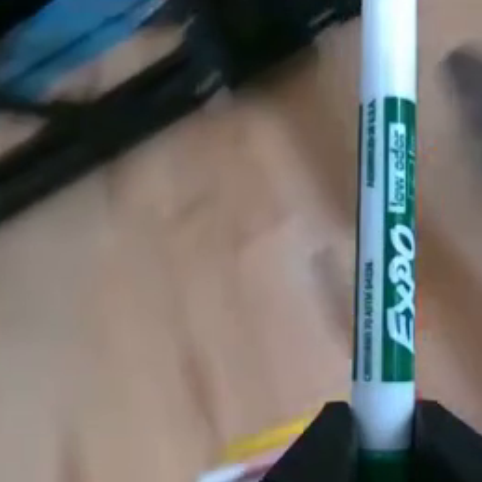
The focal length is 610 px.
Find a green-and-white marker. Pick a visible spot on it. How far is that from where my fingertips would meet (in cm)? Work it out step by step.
Where the fingertips would meet: pixel (388, 426), depth ≈ 10.9 cm
Green-and-white marker: pixel (386, 246), depth ≈ 10.2 cm
Forward = object depth − fingertip depth = 10.2 − 10.9 = -0.7 cm
Right of the fingertips ≈ -0.1 cm
Down from the fingertips ≈ -3.1 cm
Straight-line distance = √(forward² + right² + down²) = √((-0.7)² + (-0.1)² + (-3.1)²) = 3.2 cm
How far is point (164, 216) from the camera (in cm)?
47.4
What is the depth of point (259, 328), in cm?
38.7
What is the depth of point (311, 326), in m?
0.373
